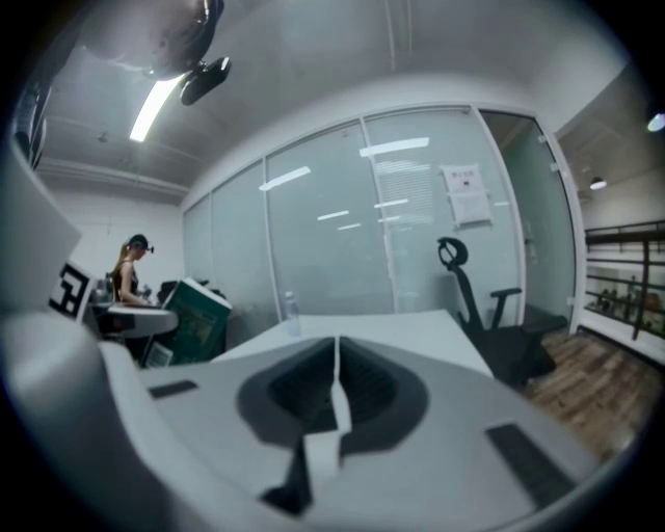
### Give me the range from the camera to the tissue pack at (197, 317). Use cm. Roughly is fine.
Approx. 16 cm.

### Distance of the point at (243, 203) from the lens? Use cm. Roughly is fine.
Approx. 161 cm.

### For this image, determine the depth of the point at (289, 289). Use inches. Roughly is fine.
Approx. 56 in.

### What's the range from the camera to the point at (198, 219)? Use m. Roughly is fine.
Approx. 1.98 m.

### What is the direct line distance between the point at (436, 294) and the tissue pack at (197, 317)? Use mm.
Approx. 1282 mm.

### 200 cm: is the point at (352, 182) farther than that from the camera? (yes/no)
No.

